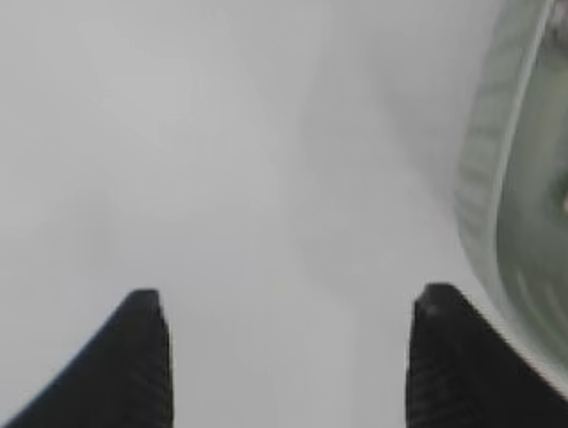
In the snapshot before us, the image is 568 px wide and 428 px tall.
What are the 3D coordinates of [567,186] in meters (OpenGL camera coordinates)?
(0.090, 0.009, -0.278)

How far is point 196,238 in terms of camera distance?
281 mm

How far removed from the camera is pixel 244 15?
0.275m

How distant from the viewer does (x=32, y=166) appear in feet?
0.914

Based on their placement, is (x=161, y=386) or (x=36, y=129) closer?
(x=161, y=386)

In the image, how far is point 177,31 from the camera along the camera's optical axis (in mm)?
275

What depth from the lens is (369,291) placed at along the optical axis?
283 millimetres

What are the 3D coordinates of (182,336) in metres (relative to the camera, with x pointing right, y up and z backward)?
(-0.032, -0.038, -0.284)

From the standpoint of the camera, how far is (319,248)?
281 mm

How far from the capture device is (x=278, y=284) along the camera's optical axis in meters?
0.282

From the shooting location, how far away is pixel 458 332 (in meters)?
0.103

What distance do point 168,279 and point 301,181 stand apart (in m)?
0.053

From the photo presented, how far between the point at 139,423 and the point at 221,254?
182mm

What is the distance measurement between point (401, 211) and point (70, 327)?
0.111m

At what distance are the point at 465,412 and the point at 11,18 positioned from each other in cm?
22.6

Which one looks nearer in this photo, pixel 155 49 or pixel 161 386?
pixel 161 386

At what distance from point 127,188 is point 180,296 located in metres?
0.039

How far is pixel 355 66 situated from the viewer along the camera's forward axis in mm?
276

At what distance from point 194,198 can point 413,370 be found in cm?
17.3

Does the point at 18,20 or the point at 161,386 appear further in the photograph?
the point at 18,20

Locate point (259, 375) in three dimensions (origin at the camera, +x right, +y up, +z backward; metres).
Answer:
(-0.008, -0.051, -0.285)
